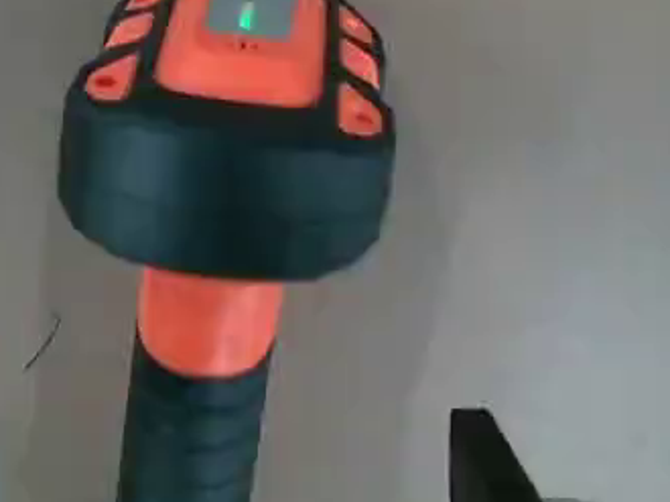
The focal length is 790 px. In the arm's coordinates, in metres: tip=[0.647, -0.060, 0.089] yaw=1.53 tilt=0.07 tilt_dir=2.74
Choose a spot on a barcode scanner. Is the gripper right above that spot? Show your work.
Barcode scanner: pixel (226, 118)
Going straight down, the gripper lands at: (226, 402)
Offset right in the image ≈ 0.001 m
Offset up in the image ≈ 0.060 m
Image right, in the arm's axes = (cos(yaw), sin(yaw)) = (cos(1.53), sin(1.53)) = (0.041, 0.999)
Image up, in the arm's axes = (-sin(yaw), cos(yaw)) = (-0.999, 0.041)
Move = offset right · image right + offset up · image up = 0.001 · (0.041, 0.999) + 0.060 · (-0.999, 0.041) = (-0.060, 0.003) m
Goal = tip + move = (0.647, -0.060) + (-0.060, 0.003) = (0.587, -0.057) m
Distance to move = √((-0.060)² + 0.003²) = 0.060 m
Lined up (within 0.02 m)? 0.060 ≥ 0.02, so no
